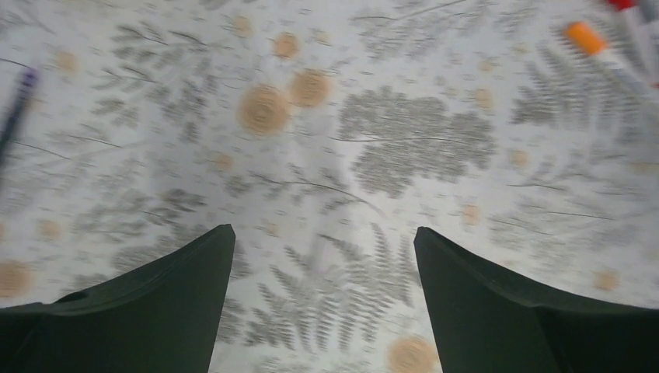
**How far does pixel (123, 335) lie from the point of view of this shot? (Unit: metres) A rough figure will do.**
0.07 m.

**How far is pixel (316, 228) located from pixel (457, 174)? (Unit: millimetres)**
It comes to 124 mm.

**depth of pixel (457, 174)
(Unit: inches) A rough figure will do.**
11 in.

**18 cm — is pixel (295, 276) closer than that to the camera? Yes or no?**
no

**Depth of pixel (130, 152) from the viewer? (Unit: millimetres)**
About 262 mm from the camera.

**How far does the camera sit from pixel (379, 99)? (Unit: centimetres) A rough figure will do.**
27 cm, roughly.

